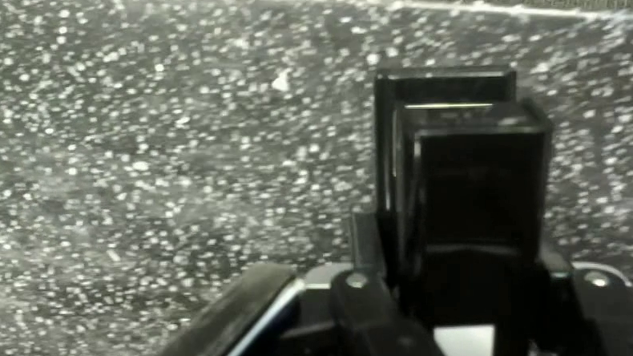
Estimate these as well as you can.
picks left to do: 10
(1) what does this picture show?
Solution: A slightly blurry wrist-camera view of a glossy black blocky object at the gripper, with a grey surface covered in white specks behind it.
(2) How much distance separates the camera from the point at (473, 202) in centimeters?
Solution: 12.5
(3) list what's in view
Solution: A speckled dark grey surface, a glossy black blocky object, and dark gripper parts along the bottom edge.
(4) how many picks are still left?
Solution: There are 10 picks left.
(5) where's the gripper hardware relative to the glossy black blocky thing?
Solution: The gripper hardware is next to the black blocky object, on both sides of its lower part.
